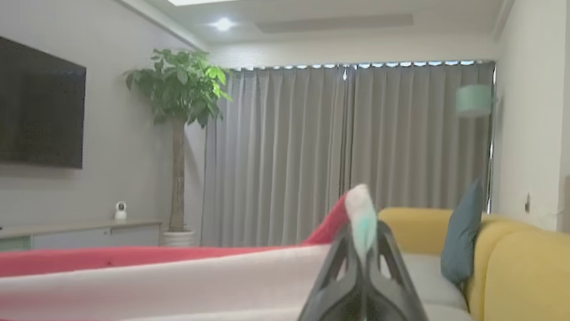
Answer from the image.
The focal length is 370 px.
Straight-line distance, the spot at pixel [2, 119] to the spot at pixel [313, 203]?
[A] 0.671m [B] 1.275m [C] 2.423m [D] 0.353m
C
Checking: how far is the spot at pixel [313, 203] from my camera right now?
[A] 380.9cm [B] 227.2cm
A
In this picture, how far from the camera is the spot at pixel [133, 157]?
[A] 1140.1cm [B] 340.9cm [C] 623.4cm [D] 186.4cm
B
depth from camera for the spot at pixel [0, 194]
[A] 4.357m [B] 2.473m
B
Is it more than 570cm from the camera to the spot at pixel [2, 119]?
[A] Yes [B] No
B
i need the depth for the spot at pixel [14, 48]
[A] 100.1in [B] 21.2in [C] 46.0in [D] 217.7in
A
